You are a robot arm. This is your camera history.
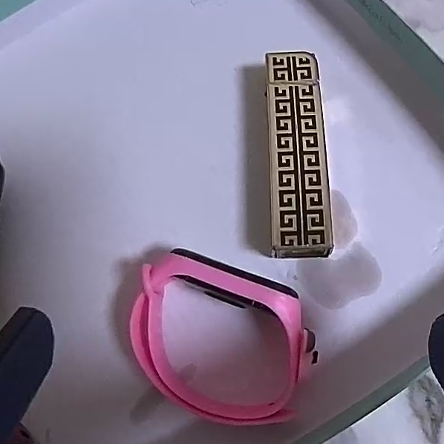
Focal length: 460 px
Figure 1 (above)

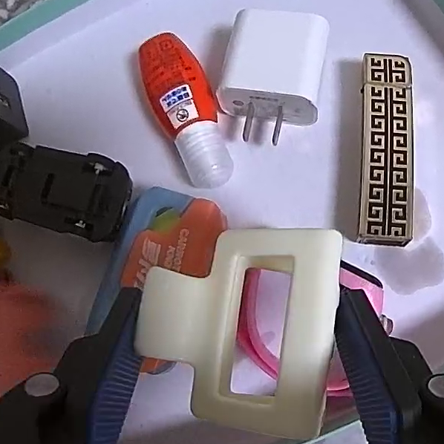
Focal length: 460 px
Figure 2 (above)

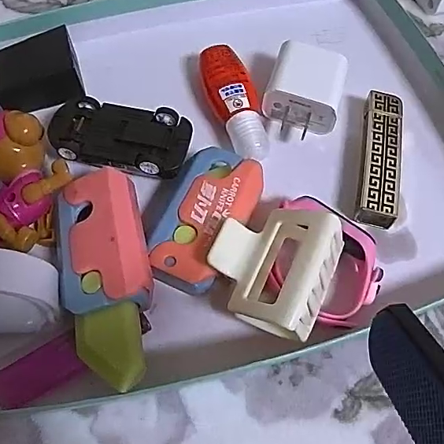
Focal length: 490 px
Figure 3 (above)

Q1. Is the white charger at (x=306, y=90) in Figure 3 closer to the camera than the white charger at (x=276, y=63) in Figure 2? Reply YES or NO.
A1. NO

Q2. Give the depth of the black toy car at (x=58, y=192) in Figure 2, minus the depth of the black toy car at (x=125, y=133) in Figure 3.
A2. -0.064 m

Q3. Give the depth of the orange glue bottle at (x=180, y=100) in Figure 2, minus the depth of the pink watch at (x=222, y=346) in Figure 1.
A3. 0.036 m

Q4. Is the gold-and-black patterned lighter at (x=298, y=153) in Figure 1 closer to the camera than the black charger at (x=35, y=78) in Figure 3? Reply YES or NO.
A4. YES

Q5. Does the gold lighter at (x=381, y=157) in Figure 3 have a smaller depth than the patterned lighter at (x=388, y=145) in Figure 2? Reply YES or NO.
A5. NO

